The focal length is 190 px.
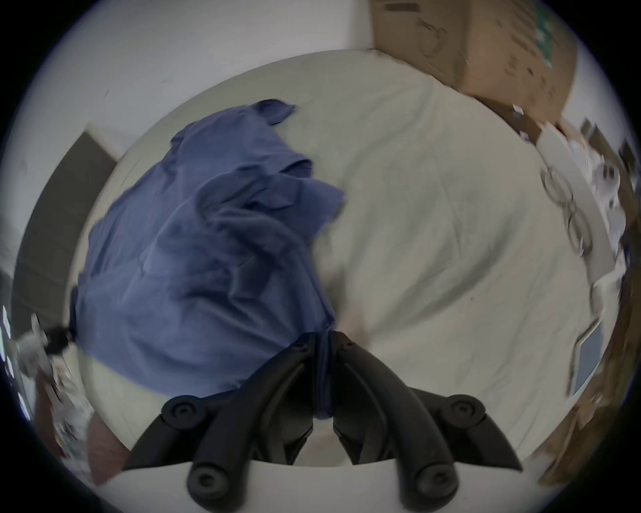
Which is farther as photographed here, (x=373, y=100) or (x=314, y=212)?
(x=373, y=100)

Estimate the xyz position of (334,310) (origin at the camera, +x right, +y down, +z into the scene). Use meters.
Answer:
(0.009, 0.035, 0.121)

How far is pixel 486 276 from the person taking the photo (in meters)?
0.108

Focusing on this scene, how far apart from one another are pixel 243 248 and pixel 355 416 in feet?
0.449

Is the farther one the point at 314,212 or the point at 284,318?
the point at 314,212

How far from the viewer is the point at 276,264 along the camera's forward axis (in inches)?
5.63

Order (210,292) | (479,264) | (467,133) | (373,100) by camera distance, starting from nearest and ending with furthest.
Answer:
(479,264) → (210,292) → (467,133) → (373,100)

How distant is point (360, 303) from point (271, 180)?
131mm

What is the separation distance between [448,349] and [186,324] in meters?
0.206

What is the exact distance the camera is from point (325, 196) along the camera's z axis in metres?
0.149

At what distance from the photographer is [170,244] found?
0.151 m

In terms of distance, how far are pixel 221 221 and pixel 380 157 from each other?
6.22 inches

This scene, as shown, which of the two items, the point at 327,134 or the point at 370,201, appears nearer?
the point at 370,201

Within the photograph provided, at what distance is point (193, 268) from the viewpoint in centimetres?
14.5

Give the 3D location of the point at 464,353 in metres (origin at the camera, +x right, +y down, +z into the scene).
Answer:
(0.098, 0.066, 0.093)

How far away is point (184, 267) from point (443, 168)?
26.4cm

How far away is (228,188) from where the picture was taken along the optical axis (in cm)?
15.9

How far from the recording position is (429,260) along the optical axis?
0.394ft

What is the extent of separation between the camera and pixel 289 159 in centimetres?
16.7

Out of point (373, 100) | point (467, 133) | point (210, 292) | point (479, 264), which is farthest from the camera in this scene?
point (373, 100)

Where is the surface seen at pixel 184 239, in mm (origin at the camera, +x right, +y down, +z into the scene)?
(-129, -16, 151)

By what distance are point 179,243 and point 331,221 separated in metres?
0.146

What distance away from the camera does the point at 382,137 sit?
17.2 centimetres
